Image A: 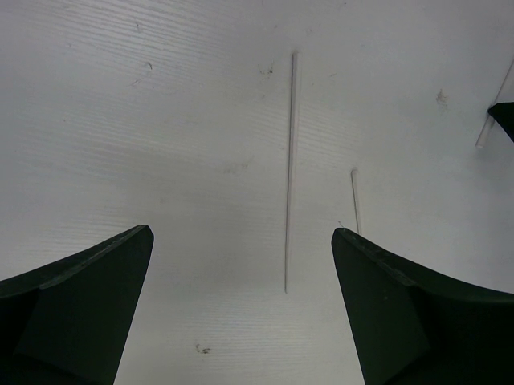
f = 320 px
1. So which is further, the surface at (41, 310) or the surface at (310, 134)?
Probably the surface at (310, 134).
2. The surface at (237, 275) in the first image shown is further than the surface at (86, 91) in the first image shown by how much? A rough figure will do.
Roughly 80 mm farther from the camera.
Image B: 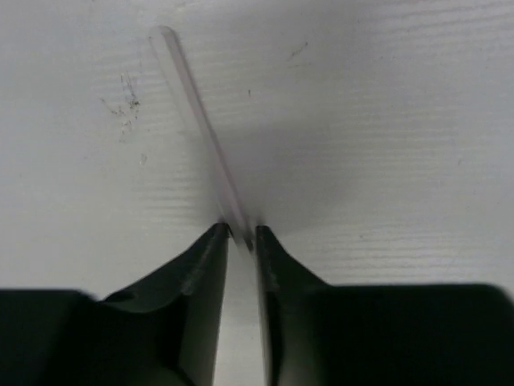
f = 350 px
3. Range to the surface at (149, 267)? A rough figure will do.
It's about 159 mm away.
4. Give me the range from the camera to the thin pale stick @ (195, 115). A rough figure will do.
Depth: 124 mm.
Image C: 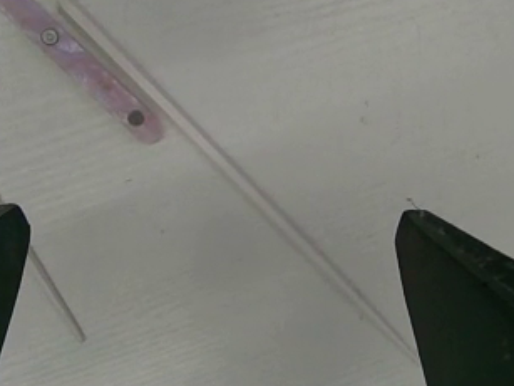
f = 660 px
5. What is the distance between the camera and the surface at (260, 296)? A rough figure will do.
294 mm.
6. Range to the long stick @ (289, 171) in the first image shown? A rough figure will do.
It's 289 mm away.
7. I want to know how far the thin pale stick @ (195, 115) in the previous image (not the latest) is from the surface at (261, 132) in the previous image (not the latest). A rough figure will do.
About 24 mm apart.
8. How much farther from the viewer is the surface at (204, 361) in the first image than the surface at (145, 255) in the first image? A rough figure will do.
The surface at (204, 361) in the first image sits 174 mm further back.
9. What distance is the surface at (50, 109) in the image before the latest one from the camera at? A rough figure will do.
Approximately 124 mm.
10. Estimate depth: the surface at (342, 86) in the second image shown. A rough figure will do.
119 mm, roughly.
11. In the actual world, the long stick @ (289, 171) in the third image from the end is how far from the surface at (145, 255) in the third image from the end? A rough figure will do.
About 175 mm.
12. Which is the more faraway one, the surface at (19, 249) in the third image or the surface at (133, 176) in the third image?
The surface at (133, 176) in the third image lies farther out.
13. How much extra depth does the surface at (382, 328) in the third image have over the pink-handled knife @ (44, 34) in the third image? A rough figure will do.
Something like 62 mm.
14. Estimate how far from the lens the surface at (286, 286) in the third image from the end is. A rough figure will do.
The depth is 324 mm.
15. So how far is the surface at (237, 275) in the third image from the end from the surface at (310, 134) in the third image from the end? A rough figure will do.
~150 mm
